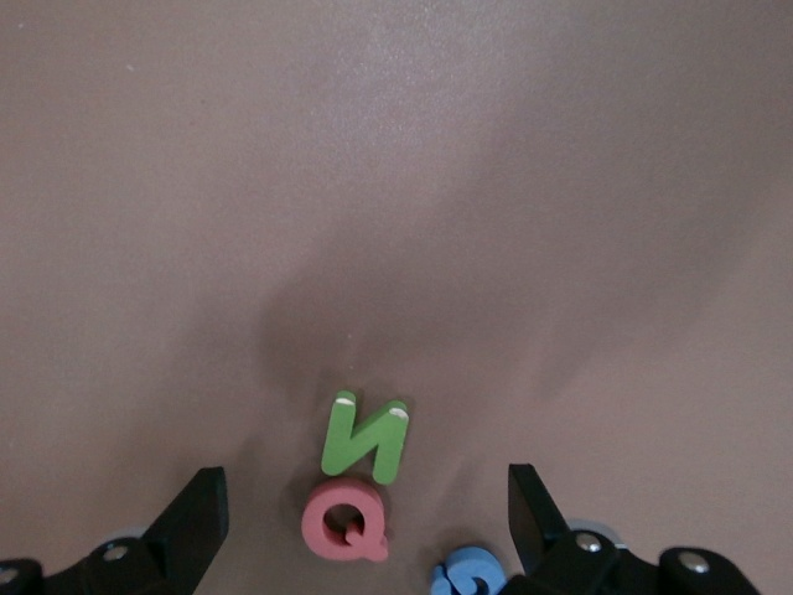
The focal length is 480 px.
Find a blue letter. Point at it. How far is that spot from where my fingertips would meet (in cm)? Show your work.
Where the fingertips would meet: at (368, 474), depth ≈ 16.4 cm
Blue letter: at (468, 575), depth ≈ 19.5 cm
Ahead = object depth − fingertip depth = 19.5 − 16.4 = 3.1 cm
Right of the fingertips ≈ 3.9 cm
Down from the fingertips ≈ 5.3 cm
Distance = √(ahead² + right² + down²) = √(3.1² + 3.9² + 5.3²) = 7.3 cm
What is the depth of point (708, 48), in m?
0.170
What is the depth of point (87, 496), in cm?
18.8
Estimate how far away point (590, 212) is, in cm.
17.8
